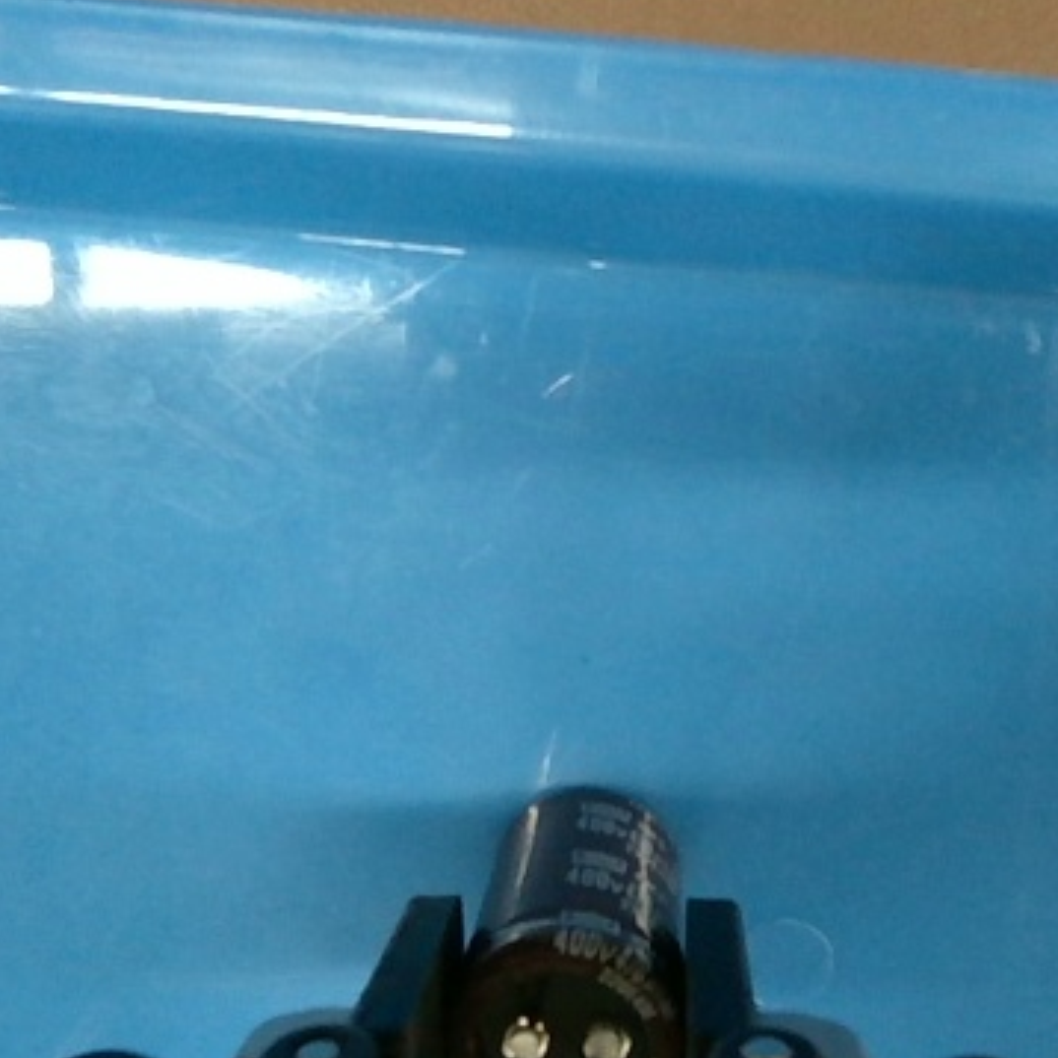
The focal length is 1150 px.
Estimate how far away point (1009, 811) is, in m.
0.183
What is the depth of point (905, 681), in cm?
17.8
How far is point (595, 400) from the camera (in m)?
0.169
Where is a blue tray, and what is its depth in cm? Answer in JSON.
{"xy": [267, 444], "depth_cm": 17.0}
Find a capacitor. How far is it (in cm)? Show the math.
Location: (568, 1009)
Edges: (465, 964), (684, 964)
Apparent size = 684 − 465 = 219 px
Physical size ≈ 2.7 cm
Depth = focal length × physical size / apparent size = 1150 × 2.7 / 219 = 14.2 cm
